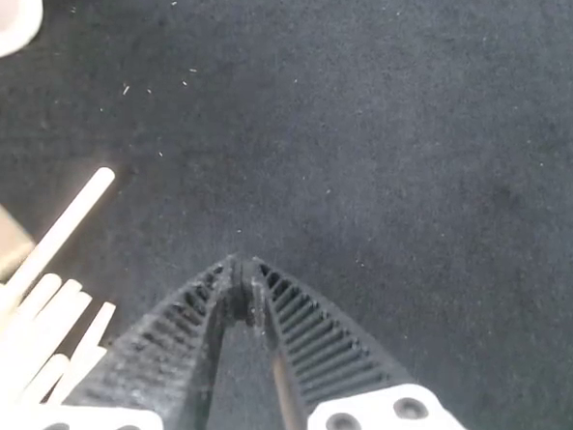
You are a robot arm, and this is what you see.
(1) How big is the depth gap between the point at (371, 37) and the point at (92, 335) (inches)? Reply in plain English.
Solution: Just about 1.0 in.
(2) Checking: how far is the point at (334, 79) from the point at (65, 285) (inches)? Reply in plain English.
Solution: Just about 4.8 in.
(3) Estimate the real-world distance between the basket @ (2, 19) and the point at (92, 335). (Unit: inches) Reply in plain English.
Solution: Looks like 4.8 in.
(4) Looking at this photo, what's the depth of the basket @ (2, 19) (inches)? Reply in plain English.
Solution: It's about 6.4 in away.
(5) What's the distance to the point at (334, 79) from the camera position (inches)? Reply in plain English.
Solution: The camera is 6.6 in from the point at (334, 79).
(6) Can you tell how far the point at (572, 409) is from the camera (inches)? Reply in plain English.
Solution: Approximately 5.8 in.
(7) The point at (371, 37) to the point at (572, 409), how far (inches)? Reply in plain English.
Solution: It comes to 5.9 in.
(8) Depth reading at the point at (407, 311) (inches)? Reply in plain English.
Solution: Roughly 6.0 in from the viewpoint.
